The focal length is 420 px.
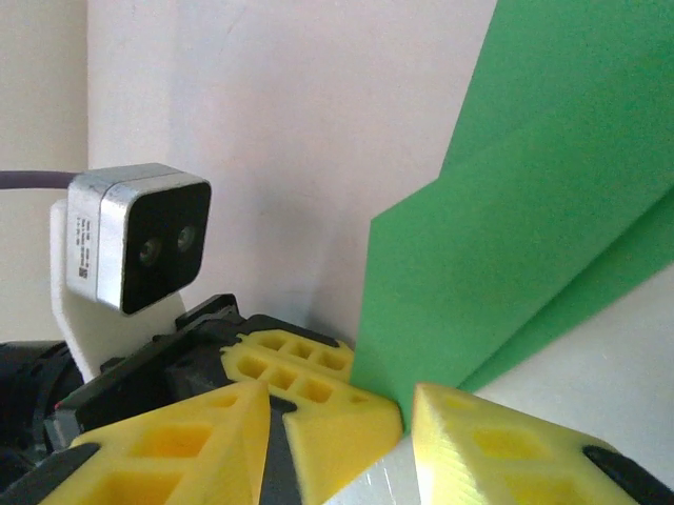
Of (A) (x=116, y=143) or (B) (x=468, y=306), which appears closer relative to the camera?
(B) (x=468, y=306)

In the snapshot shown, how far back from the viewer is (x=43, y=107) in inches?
20.35

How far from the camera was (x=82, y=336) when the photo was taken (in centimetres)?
14.2

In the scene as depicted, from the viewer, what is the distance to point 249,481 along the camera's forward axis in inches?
3.06

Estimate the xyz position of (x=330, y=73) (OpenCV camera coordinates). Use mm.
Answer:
(-2, -75, 172)

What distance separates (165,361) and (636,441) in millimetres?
140

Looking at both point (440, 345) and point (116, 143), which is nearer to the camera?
point (440, 345)

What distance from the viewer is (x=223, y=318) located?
0.171 meters

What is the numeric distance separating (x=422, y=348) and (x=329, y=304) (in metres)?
0.063

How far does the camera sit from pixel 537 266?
10.4 cm

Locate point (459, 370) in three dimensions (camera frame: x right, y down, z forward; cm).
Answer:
(3.7, 3.6, 12.4)

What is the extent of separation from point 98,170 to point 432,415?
0.395 feet

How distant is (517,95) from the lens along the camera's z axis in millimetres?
112

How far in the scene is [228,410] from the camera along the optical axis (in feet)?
0.246

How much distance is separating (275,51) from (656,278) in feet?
0.594

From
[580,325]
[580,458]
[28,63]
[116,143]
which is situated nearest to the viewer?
[580,458]

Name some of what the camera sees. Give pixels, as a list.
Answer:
- paper (527,210)

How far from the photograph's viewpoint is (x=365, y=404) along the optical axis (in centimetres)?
13.3
